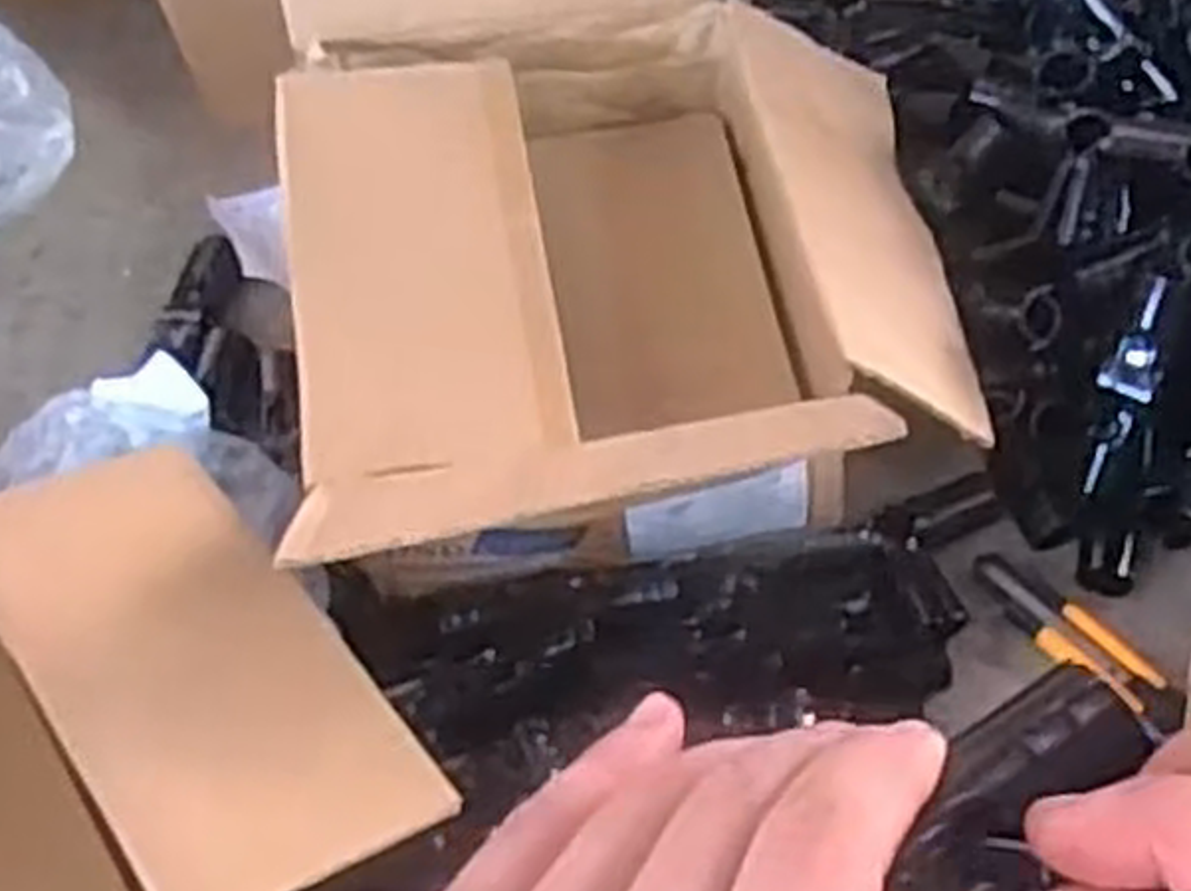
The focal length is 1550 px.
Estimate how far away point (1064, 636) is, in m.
0.847
